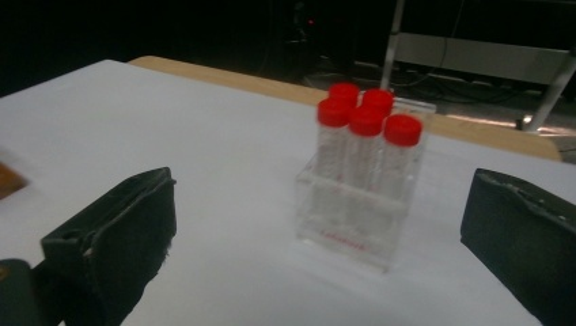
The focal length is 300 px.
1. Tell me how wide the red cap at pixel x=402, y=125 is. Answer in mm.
Around 20 mm, I'd say.
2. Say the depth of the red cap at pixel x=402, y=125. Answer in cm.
I'd say 16.9 cm.
